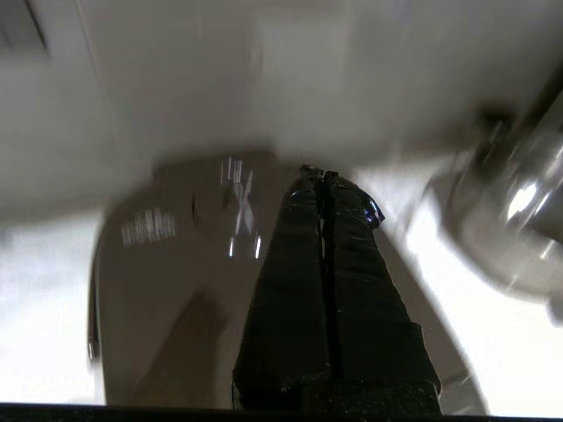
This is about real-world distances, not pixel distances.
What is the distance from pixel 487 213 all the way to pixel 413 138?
0.22 m

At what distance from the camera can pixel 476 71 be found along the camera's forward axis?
608 millimetres

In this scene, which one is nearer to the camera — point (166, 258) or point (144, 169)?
point (166, 258)

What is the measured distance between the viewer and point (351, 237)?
0.345ft

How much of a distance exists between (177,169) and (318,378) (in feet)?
1.04

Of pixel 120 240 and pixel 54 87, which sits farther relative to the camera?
pixel 54 87

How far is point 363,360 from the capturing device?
71mm

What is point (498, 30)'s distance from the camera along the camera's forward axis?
565mm

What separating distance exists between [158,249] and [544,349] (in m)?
0.52

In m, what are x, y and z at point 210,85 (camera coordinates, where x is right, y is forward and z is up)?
(-0.091, 0.488, 0.160)

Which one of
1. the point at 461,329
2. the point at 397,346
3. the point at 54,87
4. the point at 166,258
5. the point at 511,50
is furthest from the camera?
the point at 511,50

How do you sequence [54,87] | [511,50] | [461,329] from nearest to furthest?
[54,87] < [461,329] < [511,50]

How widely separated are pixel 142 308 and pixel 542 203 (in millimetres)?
621

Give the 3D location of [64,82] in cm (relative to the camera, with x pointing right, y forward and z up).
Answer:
(-24.4, 42.8, 14.4)

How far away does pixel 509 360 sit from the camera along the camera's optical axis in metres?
0.48

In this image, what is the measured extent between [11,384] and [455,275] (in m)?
0.58

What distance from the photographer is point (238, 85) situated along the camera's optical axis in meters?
0.50

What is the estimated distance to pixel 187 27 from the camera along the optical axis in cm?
43.0

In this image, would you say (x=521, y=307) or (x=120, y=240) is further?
(x=521, y=307)

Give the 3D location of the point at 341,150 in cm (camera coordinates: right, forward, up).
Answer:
(10.1, 64.4, 10.2)

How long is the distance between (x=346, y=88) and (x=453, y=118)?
0.773ft

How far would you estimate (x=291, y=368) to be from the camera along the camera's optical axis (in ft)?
0.22

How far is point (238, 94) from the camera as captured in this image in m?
0.51
